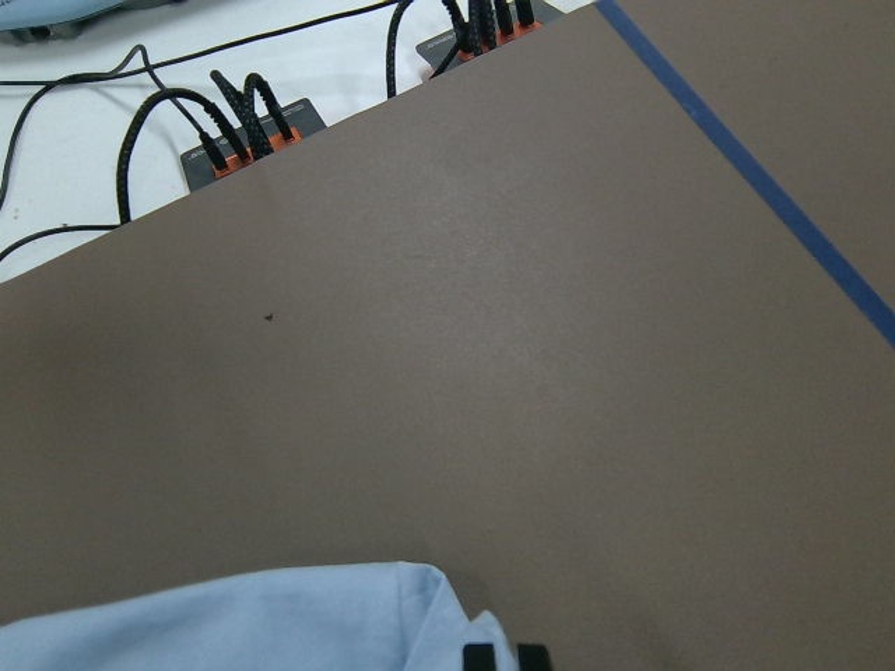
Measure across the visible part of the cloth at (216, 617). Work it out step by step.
Real span ≈ 16.5 cm
Endpoints: (38, 617), (492, 617)
Apparent span = 492 - 38 = 454 px
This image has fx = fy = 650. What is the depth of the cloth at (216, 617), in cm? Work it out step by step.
Depth = focal length × real span / apparent span = 650 × 16.5 / 454 = 23.6 cm
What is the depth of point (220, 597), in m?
0.232
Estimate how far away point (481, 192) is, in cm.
29.4
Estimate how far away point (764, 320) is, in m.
0.259
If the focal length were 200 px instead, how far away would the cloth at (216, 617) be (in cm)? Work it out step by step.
Depth = focal length × real span / apparent span = 200 × 16.5 / 454 = 7.3 cm
